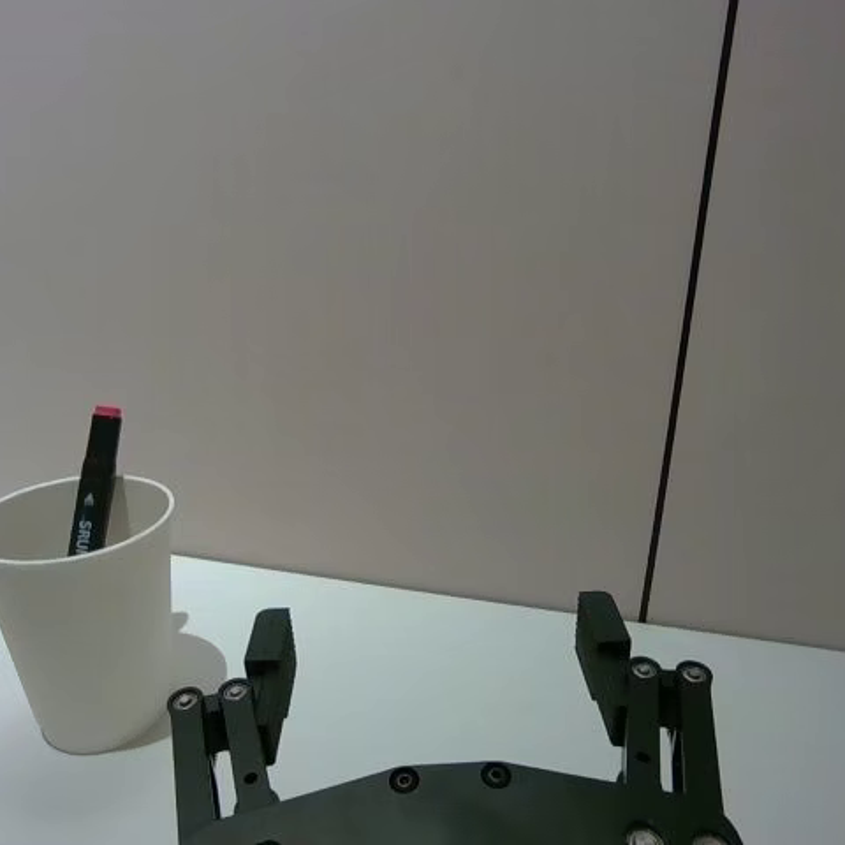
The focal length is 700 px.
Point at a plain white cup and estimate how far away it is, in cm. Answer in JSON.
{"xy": [83, 620], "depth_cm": 29.8}
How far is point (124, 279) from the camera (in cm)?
43.1
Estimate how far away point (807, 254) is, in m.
0.335
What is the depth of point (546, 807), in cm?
9.8
